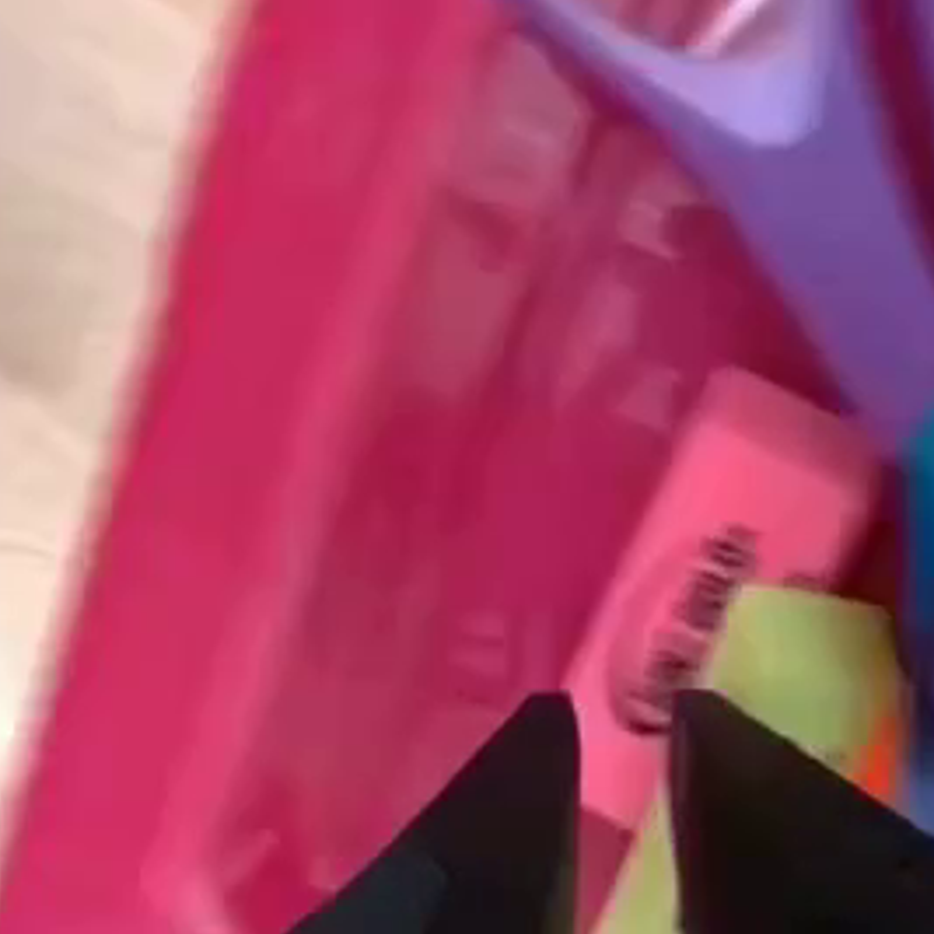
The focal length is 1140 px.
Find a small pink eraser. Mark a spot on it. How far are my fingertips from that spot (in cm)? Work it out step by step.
Where the fingertips would meet: at (622, 733), depth ≈ 10.9 cm
Small pink eraser: at (757, 515), depth ≈ 11.4 cm
Forward = object depth - fingertip depth = 11.4 - 10.9 = 0.5 cm
Right of the fingertips ≈ 1.4 cm
Down from the fingertips ≈ -2.1 cm
Total distance = √(forward² + right² + down²) = √(0.5² + 1.4² + (-2.1)²) = 2.6 cm
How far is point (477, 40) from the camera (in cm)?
11.6
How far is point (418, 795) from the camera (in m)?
0.139
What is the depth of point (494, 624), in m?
0.132
